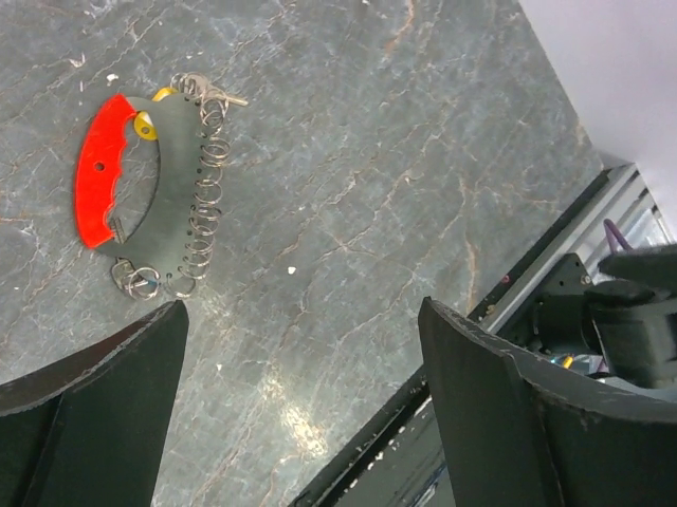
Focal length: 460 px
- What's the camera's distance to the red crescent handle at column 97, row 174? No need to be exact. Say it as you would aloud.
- Thirty-one centimetres.
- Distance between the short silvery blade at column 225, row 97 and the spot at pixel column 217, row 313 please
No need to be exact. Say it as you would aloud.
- Eighteen centimetres.
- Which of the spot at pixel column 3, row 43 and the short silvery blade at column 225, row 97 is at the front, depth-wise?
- The spot at pixel column 3, row 43.
